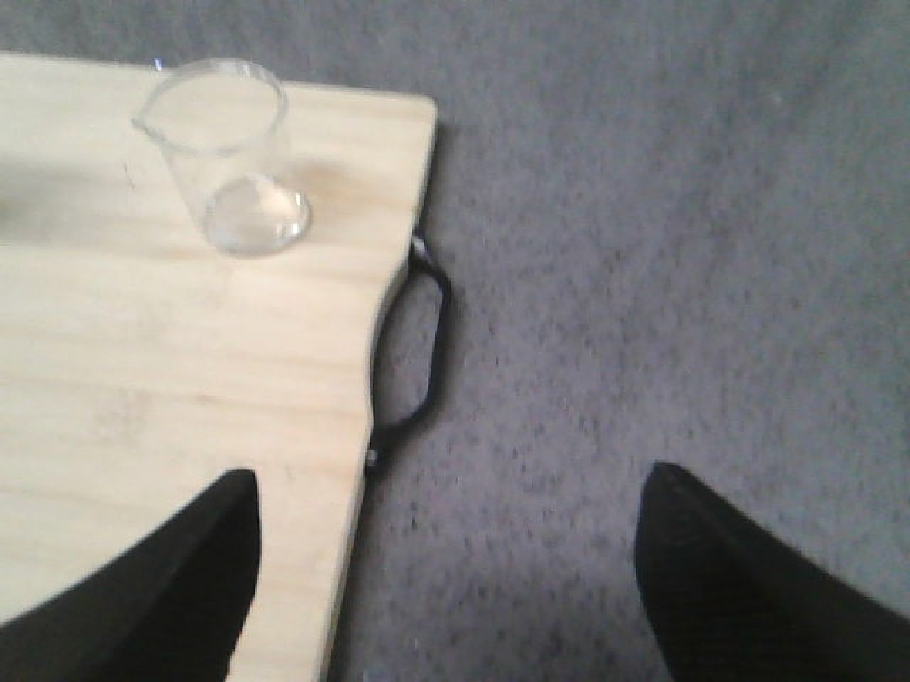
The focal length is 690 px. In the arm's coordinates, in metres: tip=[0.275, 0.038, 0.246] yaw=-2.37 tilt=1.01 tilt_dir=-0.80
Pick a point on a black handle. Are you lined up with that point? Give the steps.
Black handle: pixel (387, 436)
Where the gripper would land, going straight down: (472, 670)
Error right in the image ≈ -0.027 m
Error up in the image ≈ 0.071 m
Image right, in the arm's axes = (cos(yaw), sin(yaw)) = (cos(-2.37), sin(-2.37)) = (-0.717, -0.697)
Image up, in the arm's axes = (-sin(yaw), cos(yaw)) = (0.697, -0.717)
Move = error right × image right + error up × image up = -0.027 × (-0.717, -0.697) + 0.071 × (0.697, -0.717) = (0.069, -0.032) m
Goal = tip + move = (0.275, 0.038) + (0.069, -0.032) = (0.344, 0.006) m
Distance to move = √(0.069² + (-0.032)²) = 0.076 m
Lined up (within 0.02 m)? 0.076 ≥ 0.02, so no
